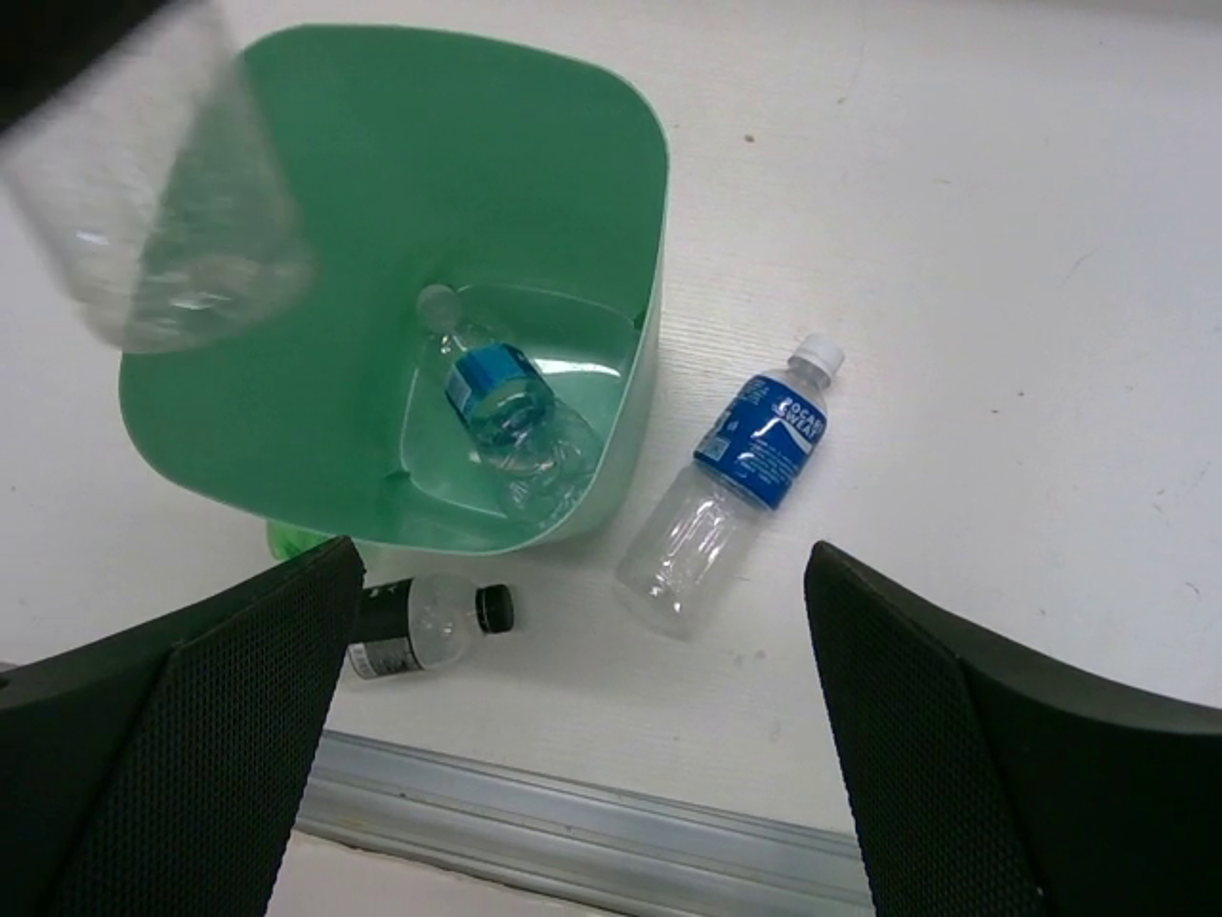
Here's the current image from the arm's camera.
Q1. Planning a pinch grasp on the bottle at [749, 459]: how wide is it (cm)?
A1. approx. 6.2 cm

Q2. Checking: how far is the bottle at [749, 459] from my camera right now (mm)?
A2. approx. 466 mm

